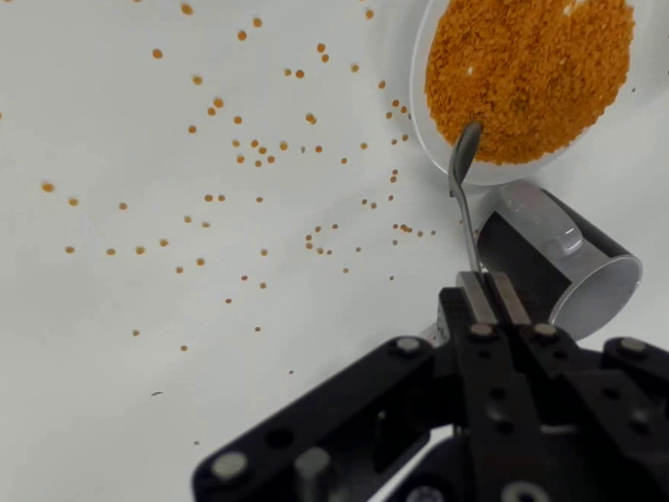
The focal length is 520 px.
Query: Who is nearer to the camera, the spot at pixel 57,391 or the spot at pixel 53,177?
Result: spot at pixel 53,177
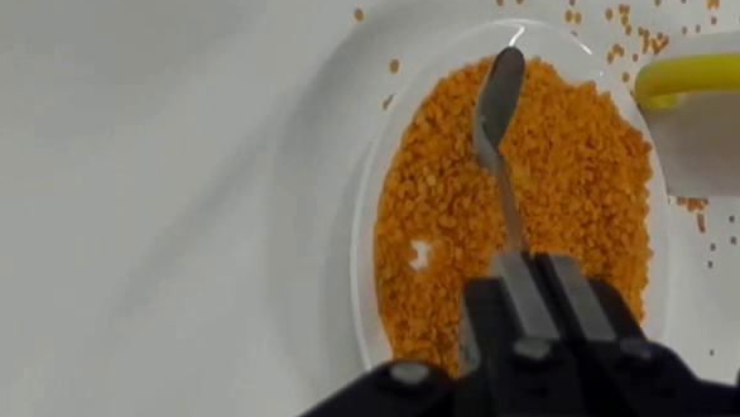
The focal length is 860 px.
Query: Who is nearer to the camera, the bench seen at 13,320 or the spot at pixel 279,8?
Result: bench seen at 13,320
